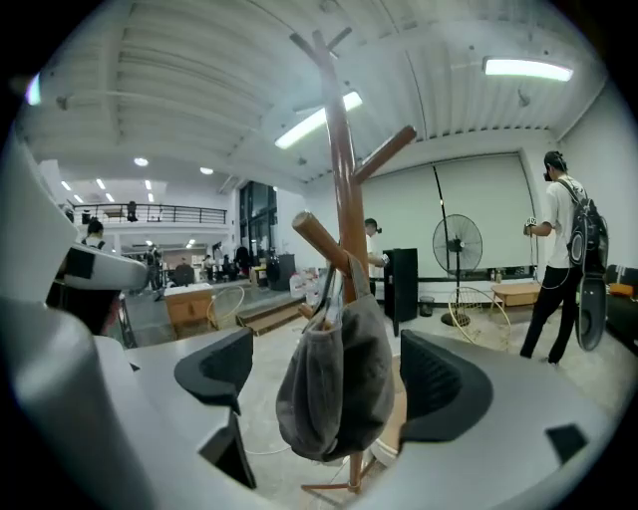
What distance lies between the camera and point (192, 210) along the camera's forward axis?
424.4 cm

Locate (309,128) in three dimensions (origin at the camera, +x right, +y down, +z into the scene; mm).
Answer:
(-152, -1907, 1875)

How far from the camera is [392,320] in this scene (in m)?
2.438

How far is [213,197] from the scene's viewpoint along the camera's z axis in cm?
477.1

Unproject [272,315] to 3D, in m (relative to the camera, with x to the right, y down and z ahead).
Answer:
(-1.029, 1.315, 3.093)

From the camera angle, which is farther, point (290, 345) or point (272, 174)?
point (272, 174)

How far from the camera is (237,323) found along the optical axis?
2.859 metres

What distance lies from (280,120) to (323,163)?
70.23 inches

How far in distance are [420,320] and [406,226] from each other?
2.090 metres

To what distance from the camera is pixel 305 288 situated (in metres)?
3.923

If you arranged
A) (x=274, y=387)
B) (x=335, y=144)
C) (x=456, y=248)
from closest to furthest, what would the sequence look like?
(x=335, y=144) → (x=274, y=387) → (x=456, y=248)

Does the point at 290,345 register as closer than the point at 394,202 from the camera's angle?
Yes

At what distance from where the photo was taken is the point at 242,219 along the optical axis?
223.76 inches

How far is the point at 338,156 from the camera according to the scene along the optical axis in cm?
17.9

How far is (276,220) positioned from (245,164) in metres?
2.431

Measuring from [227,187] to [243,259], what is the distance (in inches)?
112.76

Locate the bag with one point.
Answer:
(335, 383)

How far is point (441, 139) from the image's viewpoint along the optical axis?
234.6cm
